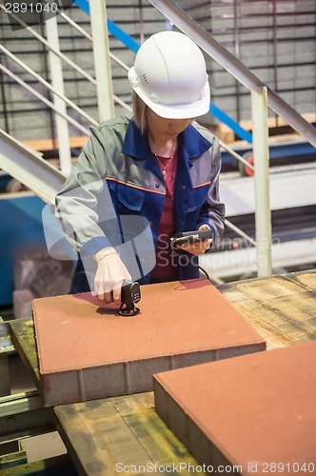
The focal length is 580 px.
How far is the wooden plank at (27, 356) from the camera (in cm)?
150.9
